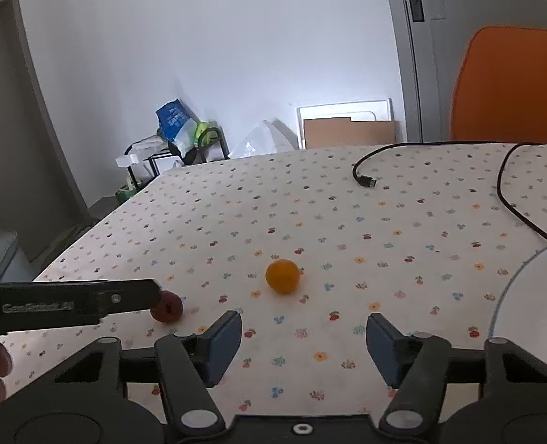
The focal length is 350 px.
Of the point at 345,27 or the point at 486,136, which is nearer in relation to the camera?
the point at 486,136

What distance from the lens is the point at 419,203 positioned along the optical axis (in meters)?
0.303

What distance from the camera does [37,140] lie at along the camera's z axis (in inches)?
85.49

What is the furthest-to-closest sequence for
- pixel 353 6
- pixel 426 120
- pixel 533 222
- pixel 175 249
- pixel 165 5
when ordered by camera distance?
1. pixel 165 5
2. pixel 426 120
3. pixel 353 6
4. pixel 175 249
5. pixel 533 222

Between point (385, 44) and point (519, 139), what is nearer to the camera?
point (519, 139)

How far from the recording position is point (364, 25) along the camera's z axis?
1.359 meters

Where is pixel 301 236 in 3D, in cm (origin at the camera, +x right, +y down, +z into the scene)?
(2.5, 1.2, 30.5)

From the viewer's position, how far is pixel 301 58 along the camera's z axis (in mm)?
1553

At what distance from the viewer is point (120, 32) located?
5.876ft

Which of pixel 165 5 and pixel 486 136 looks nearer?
pixel 486 136

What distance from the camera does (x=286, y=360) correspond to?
0.196 m

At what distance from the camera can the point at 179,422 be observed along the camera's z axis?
0.055m

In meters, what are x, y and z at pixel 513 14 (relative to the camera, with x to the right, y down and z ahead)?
(0.990, -0.909, 1.031)

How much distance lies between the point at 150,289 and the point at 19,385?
179 millimetres

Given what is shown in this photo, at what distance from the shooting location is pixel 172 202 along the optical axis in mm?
456

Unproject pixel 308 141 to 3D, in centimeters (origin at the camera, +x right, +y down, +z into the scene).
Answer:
(16.8, -40.1, 169.6)

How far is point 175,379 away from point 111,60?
2.384 m

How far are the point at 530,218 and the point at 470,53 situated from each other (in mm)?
397

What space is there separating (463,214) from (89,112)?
8.489 ft

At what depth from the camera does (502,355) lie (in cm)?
6.9

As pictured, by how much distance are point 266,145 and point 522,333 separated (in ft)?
5.076

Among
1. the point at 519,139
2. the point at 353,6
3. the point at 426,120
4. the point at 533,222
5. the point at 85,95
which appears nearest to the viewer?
the point at 533,222

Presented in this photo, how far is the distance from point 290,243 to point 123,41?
212.6 centimetres
